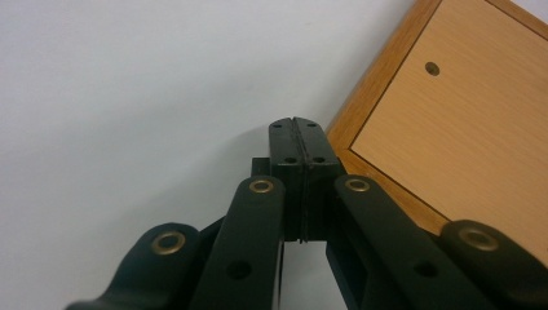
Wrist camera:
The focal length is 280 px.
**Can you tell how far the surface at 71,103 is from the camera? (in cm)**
approx. 10.4 centimetres

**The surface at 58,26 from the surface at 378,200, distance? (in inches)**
approx. 5.4 inches

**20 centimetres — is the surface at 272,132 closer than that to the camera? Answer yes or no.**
yes

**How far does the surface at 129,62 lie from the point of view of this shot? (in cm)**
approx. 11.3 centimetres

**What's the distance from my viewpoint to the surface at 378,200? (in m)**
approx. 0.069 metres

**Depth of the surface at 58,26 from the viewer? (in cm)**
approx. 11.3 centimetres

